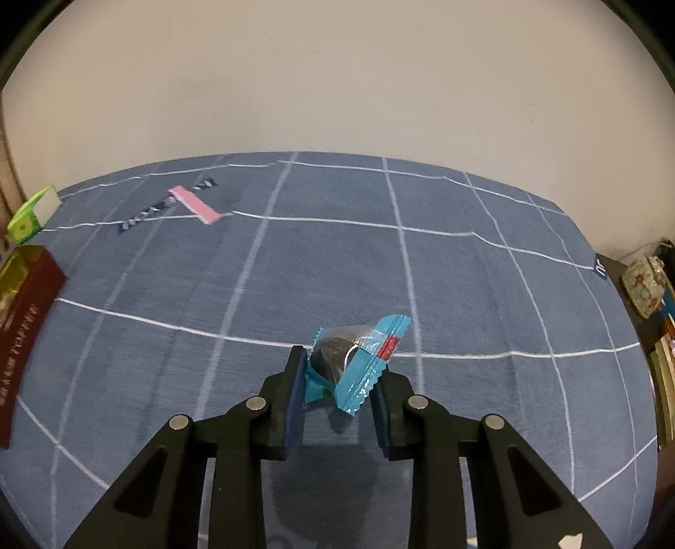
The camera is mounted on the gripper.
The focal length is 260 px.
For this image, is the blue-wrapped candy at (x=359, y=359) less than 0.06 meters away from the camera? (yes/no) -> No.
What's the 3D distance the spot at pixel (x=426, y=74) to the spot at pixel (x=322, y=73)? -> About 0.138 meters.
depth of the spot at pixel (x=311, y=155) relative to the spot at pixel (x=282, y=235), how much more -> About 0.114 meters.
